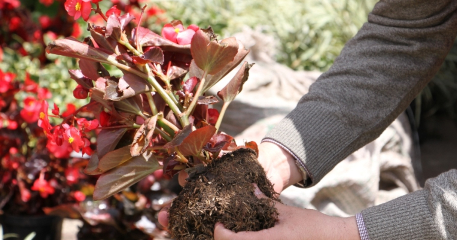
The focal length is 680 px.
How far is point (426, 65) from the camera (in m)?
0.909
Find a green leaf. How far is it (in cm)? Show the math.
Pixel: (125, 175)
Endpoints: (93, 195), (155, 158)
Size in pixels = sqrt((155 - 93)**2 + (195 - 158)**2) = 72 px
True size ~ 8.1 cm
Distance from the camera = focal length * true size / size in pixels = 680 * 8.1 / 72 = 76.5 cm
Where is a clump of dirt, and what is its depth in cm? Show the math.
Pixel: (224, 198)
Endpoints: (168, 224), (267, 179)
Size in pixels = sqrt((267 - 168)**2 + (224 - 179)**2) = 109 px
True size ~ 12.0 cm
Distance from the camera = focal length * true size / size in pixels = 680 * 12.0 / 109 = 74.9 cm
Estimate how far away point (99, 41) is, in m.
0.737
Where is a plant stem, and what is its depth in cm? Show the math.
Pixel: (156, 88)
Endpoints: (109, 57), (189, 121)
Size in pixels = sqrt((189 - 109)**2 + (121 - 57)**2) = 102 px
True size ~ 11.3 cm
Distance from the camera = focal length * true size / size in pixels = 680 * 11.3 / 102 = 75.3 cm
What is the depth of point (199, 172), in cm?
77.5
